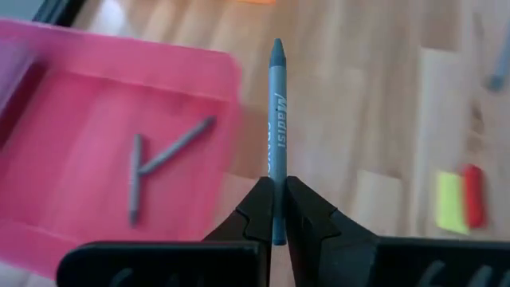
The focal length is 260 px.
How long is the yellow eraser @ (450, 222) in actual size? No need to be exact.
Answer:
5cm
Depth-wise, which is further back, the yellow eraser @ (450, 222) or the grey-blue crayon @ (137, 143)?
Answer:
The grey-blue crayon
